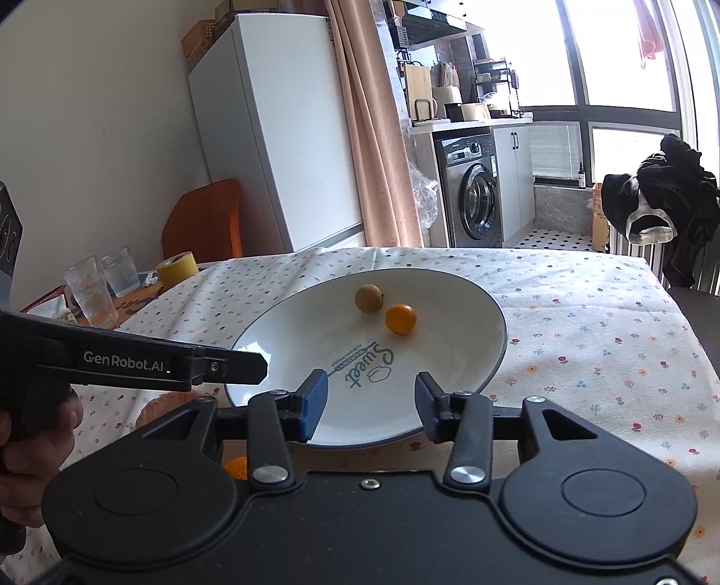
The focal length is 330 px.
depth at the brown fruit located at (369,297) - 12.0 inches.
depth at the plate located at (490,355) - 7.7 inches.
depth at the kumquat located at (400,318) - 10.8 inches.
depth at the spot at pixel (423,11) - 52.9 inches.
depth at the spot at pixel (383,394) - 8.8 inches.
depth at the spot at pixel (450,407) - 3.7 inches.
